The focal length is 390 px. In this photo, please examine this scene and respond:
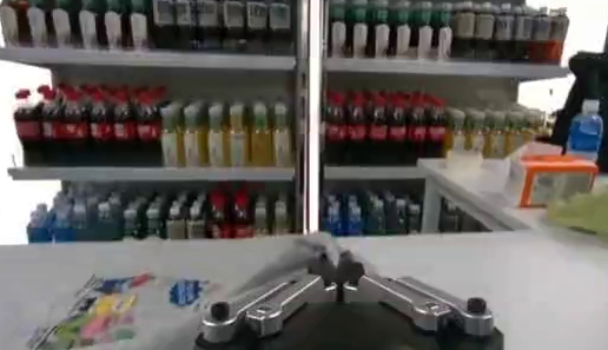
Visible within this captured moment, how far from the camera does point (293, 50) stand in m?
1.282

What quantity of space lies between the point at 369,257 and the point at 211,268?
0.207m

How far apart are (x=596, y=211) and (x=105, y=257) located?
2.455 ft

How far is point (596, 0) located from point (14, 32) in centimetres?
228.2

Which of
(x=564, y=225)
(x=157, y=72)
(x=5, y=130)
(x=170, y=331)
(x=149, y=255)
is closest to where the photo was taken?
(x=170, y=331)

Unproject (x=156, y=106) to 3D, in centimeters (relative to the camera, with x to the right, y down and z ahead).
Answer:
(-47.4, -21.9, 128.8)

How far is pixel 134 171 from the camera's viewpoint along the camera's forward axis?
126.6 cm

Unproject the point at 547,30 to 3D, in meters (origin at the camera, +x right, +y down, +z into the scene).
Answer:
(0.846, -0.503, 1.310)

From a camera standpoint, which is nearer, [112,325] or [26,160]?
[112,325]

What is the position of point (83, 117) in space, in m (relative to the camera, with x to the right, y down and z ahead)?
(-0.693, -0.180, 1.266)

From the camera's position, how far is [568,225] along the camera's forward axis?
2.078 ft

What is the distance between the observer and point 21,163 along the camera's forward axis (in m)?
1.289

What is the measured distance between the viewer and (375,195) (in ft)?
4.799

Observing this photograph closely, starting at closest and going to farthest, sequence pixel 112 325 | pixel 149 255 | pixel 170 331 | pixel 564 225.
pixel 170 331, pixel 112 325, pixel 149 255, pixel 564 225

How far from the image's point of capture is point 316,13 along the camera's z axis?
1.092m

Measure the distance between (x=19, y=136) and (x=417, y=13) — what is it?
1342 millimetres

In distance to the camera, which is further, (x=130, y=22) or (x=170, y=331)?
(x=130, y=22)

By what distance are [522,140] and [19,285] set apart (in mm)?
1457

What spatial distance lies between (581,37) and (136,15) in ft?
6.175

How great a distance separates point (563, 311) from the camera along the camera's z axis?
398 millimetres

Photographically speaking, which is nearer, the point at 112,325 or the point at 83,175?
the point at 112,325

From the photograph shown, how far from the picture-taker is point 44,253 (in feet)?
1.720

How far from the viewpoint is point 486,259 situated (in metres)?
0.519
